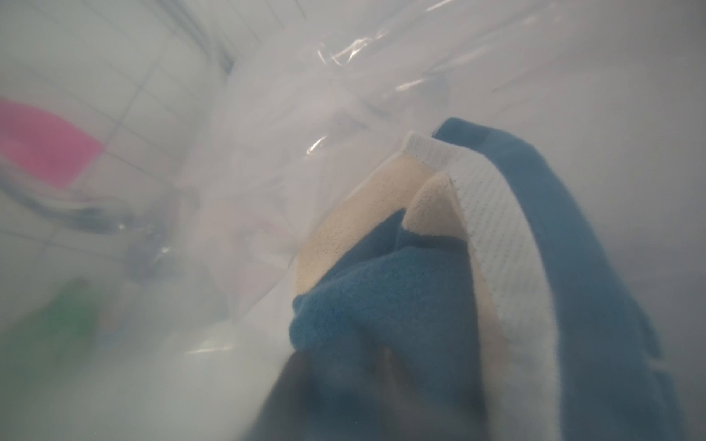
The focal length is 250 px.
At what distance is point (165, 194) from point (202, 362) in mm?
382

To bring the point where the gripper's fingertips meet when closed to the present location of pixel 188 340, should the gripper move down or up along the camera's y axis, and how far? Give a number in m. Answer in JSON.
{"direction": "down", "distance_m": 0.078}

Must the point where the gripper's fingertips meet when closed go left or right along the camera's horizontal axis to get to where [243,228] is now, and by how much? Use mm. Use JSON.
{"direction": "left", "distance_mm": 130}

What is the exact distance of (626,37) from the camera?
0.167 meters

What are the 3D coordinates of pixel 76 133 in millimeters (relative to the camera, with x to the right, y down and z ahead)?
(-443, -134, 406)

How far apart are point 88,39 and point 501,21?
626 mm

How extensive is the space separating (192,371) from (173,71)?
550mm

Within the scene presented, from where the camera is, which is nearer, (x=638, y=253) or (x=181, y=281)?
(x=638, y=253)

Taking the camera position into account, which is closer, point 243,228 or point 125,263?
point 243,228

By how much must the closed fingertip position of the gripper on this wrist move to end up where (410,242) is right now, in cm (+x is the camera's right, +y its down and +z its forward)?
(2.6, -4.2, 0.7)

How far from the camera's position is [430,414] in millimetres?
64

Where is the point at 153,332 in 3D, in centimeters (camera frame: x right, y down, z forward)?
(-25.4, 13.7, 32.6)

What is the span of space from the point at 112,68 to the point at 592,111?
67.6 cm

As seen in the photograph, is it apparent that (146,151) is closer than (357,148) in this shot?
No

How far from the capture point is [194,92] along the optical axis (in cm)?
54.9

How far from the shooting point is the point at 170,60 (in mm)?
515

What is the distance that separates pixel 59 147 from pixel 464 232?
0.580 m

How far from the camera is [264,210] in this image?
304 mm

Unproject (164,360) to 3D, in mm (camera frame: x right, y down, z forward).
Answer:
(-215, 154, 291)

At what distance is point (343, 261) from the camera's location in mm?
128

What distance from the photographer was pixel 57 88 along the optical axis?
1.290 feet

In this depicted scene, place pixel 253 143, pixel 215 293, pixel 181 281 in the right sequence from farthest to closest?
pixel 253 143 > pixel 181 281 > pixel 215 293

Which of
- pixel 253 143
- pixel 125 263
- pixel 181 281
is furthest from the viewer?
pixel 125 263

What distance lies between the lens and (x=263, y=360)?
21.9cm

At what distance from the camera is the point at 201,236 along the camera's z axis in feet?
1.164

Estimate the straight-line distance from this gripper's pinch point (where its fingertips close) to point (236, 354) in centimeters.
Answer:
19.2

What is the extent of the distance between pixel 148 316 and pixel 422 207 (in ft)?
1.368
